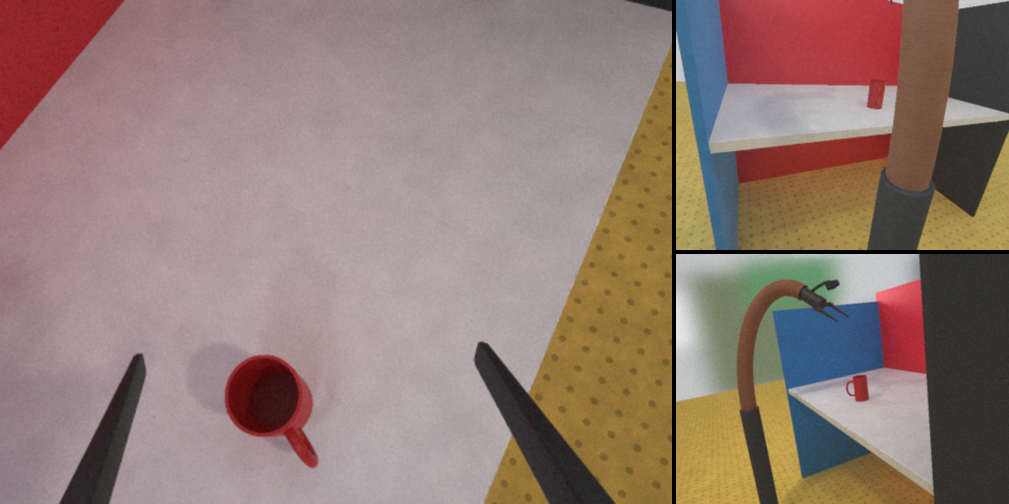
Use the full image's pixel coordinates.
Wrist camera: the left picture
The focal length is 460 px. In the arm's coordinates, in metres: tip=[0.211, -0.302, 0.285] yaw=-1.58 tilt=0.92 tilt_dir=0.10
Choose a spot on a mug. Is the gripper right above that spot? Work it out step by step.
Mug: pixel (271, 402)
Going straight down, the gripper lands at: (340, 411)
Gap right in the picture ~ -0.072 m
Gap up in the picture ~ 0.012 m
Picture right, in the arm's axes = (cos(yaw), sin(yaw)) = (cos(-1.58), sin(-1.58)) = (-0.009, -1.000)
Picture up, in the arm's axes = (-sin(yaw), cos(yaw)) = (1.000, -0.009)
Move = gap right * picture right + gap up * picture up = -0.072 * (-0.009, -1.000) + 0.012 * (1.000, -0.009) = (0.013, 0.072) m
Goal = tip + move = (0.211, -0.302) + (0.013, 0.072) = (0.224, -0.230) m
Length of the move = sqrt(0.013**2 + 0.072**2) = 0.073 m
Lined up (within 0.02 m)? 0.073 >= 0.02, so no
